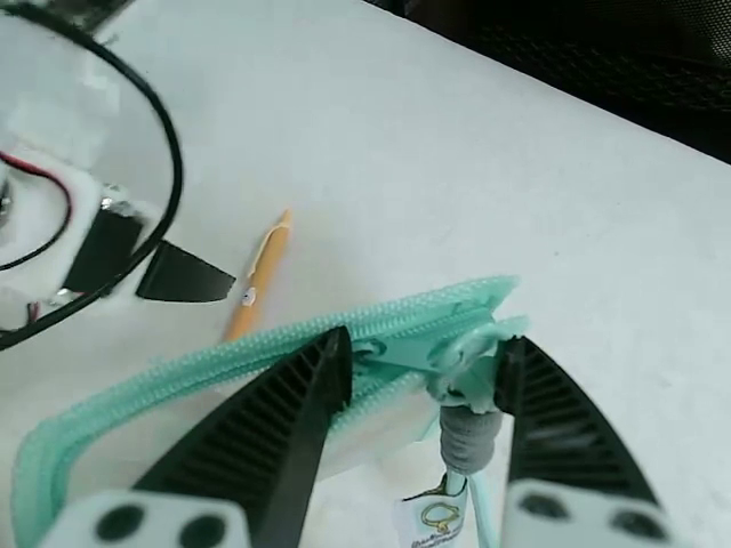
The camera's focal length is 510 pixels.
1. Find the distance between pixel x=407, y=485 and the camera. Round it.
27 cm
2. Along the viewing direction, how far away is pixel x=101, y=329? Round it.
29 cm
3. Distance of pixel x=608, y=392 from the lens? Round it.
29 cm
